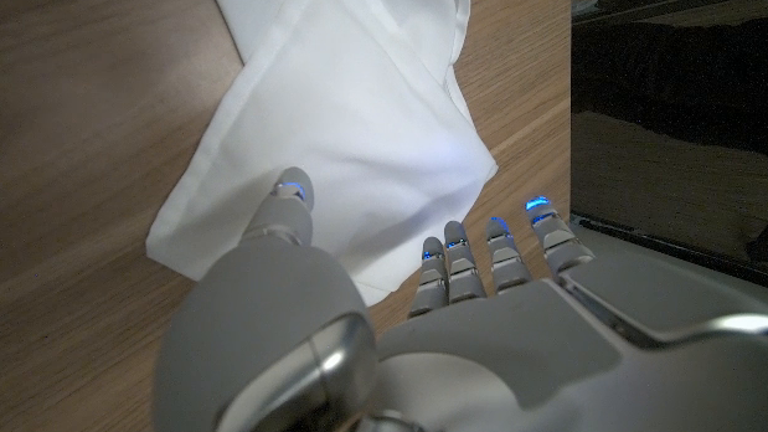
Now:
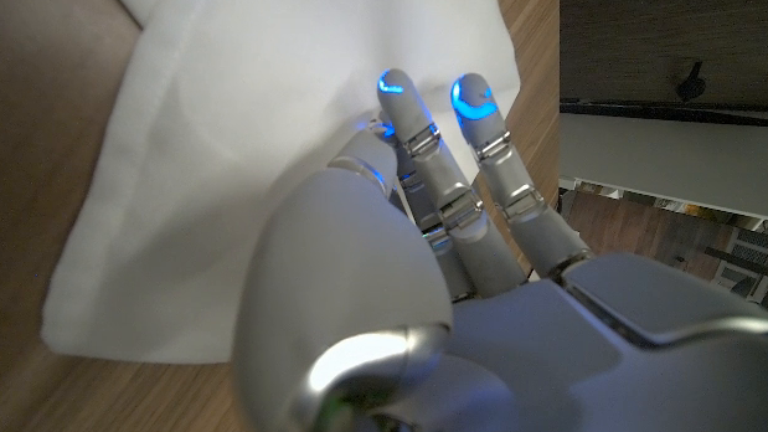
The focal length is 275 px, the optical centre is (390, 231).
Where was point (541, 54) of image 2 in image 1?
[548, 161]
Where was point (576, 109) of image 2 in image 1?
[629, 237]
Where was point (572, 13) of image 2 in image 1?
[631, 147]
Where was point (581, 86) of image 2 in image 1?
[636, 216]
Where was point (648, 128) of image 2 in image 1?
[709, 278]
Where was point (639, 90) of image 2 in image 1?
[701, 236]
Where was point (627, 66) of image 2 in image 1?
[687, 209]
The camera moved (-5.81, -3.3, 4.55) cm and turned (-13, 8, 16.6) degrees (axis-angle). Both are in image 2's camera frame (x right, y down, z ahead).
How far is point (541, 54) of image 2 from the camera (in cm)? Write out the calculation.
Match in image 1: (548, 161)
Lens distortion: small, but non-square pixels can throw off triangulation
Depth ≈ 32.4 cm
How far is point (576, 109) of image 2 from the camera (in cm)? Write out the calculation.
Match in image 1: (629, 237)
Lens distortion: small, but non-square pixels can throw off triangulation
Depth ≈ 166.5 cm
